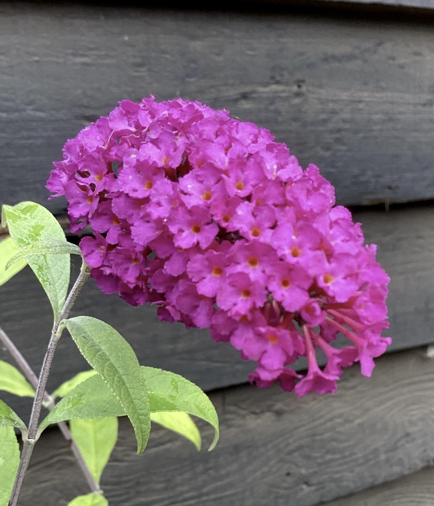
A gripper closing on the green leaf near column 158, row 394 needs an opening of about fifteen millimetres.
